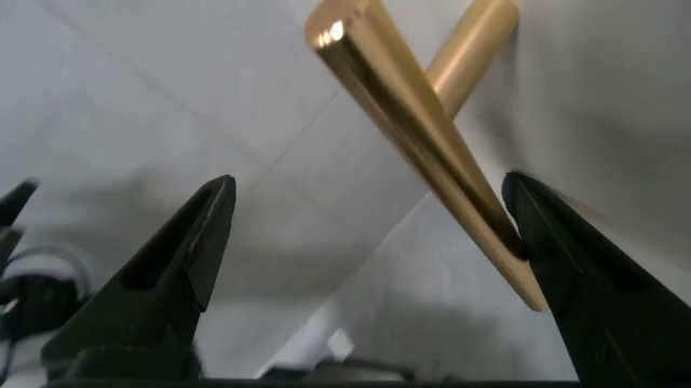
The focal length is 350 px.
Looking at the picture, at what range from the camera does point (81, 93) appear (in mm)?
439

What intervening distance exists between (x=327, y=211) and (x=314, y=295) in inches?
10.19

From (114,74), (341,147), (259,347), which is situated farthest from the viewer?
(259,347)

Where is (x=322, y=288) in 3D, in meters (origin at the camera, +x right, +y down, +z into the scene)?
(-0.052, 0.237, 0.870)

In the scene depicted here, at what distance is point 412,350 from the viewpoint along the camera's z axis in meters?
0.716

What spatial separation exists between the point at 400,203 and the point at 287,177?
29.6 centimetres

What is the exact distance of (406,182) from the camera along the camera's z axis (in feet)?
2.602

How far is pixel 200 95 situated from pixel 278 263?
391 millimetres

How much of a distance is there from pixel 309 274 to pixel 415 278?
0.240m

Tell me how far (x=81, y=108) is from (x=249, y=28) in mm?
240

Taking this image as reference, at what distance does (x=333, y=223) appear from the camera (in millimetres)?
761

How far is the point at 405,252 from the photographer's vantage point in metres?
0.827

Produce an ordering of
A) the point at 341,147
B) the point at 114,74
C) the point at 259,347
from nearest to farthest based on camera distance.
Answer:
the point at 114,74
the point at 341,147
the point at 259,347

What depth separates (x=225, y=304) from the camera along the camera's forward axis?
0.754m

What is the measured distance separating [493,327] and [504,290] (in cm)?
7.1

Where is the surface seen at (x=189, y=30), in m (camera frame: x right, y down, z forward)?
(-0.199, -0.210, 0.456)

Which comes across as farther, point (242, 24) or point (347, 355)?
point (347, 355)

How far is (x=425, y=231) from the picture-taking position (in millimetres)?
818

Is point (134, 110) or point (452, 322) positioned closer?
point (134, 110)

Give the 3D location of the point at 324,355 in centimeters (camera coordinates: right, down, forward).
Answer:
(-4.6, 39.2, 84.6)

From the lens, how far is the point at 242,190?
61.9cm

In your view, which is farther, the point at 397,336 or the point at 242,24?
the point at 397,336

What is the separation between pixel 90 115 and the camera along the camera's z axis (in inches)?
17.96
